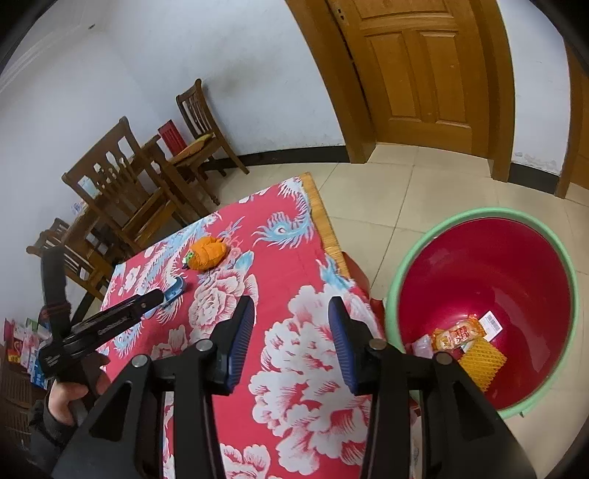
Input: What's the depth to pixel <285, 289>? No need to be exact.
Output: 24 cm
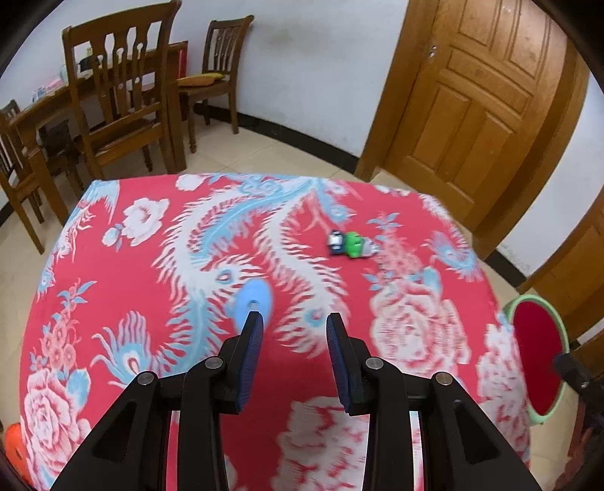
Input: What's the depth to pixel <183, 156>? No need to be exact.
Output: 111 cm
